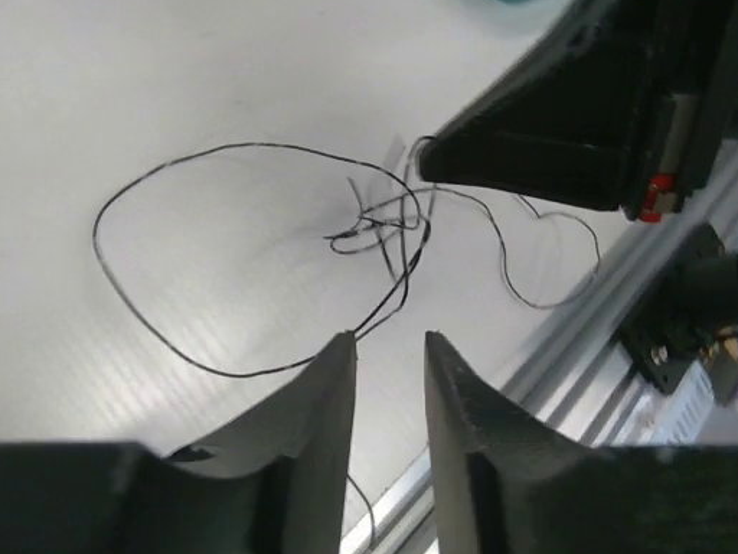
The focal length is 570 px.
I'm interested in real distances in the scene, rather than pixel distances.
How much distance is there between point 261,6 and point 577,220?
274 millimetres

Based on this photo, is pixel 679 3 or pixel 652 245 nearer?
pixel 679 3

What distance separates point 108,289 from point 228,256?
0.059 meters

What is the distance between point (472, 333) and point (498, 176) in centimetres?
15.7

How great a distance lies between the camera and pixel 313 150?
0.336m

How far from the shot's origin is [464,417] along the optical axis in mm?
88

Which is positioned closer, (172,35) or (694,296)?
(172,35)

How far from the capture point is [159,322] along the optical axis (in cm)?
26.9

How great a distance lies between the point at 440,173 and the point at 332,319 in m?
0.119

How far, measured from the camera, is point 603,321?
422 mm

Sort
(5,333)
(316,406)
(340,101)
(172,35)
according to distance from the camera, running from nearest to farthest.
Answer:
(316,406) < (5,333) < (172,35) < (340,101)

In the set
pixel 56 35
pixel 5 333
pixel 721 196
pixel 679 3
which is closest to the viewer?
pixel 679 3

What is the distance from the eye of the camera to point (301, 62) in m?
0.350

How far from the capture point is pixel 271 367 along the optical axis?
289mm

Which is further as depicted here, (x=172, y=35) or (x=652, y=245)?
(x=652, y=245)

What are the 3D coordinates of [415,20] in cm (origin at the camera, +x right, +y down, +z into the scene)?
(3.4, -18.6, 41.0)

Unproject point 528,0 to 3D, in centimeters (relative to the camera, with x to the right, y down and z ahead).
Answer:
(13.7, -23.7, 47.8)

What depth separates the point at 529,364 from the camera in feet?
1.230

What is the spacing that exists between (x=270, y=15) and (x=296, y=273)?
0.538 ft

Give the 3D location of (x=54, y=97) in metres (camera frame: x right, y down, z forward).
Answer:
(-0.150, -0.085, 0.274)

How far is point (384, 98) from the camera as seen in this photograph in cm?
37.5

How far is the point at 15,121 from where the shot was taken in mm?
263

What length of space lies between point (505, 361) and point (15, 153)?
0.291m
